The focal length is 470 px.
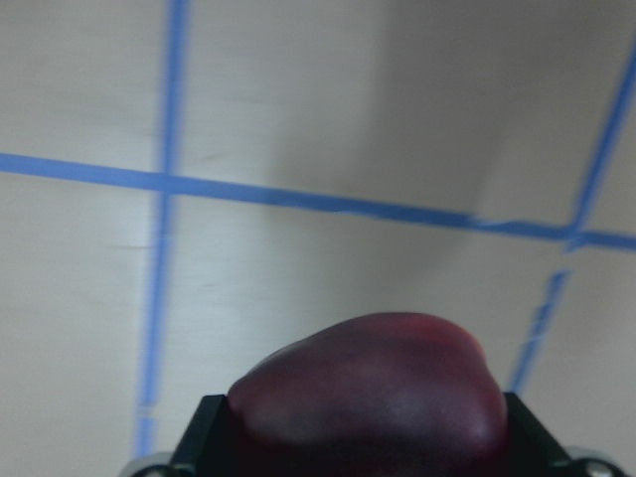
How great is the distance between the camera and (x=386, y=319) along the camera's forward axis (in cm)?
15.0

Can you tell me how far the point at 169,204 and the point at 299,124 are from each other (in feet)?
0.28

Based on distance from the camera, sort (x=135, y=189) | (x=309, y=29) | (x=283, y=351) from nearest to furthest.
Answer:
(x=283, y=351) < (x=309, y=29) < (x=135, y=189)

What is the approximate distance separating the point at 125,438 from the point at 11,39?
0.26 meters

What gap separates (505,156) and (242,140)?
0.15 meters

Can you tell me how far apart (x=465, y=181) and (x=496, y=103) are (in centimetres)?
4.5

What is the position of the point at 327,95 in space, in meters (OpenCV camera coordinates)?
(0.001, -0.075, 0.247)

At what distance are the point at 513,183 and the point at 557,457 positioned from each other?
0.624 ft

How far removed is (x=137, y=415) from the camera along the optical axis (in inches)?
12.73

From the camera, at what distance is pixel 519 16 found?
0.24m

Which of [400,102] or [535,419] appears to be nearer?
[535,419]

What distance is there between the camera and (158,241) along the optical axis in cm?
27.4

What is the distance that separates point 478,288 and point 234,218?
0.16 m

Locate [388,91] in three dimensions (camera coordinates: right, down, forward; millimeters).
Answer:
(33, -78, 248)

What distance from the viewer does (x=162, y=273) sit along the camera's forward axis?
11.11 inches

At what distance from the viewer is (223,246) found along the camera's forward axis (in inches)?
10.93

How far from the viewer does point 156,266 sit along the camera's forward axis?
280mm

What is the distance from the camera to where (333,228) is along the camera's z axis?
27.7 cm

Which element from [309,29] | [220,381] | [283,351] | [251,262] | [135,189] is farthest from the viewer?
[220,381]

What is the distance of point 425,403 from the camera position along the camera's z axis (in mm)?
130

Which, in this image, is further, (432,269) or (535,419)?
(432,269)

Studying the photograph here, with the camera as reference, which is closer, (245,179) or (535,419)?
(535,419)

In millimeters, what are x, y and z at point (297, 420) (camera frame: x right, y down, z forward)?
(-8, 53, 134)
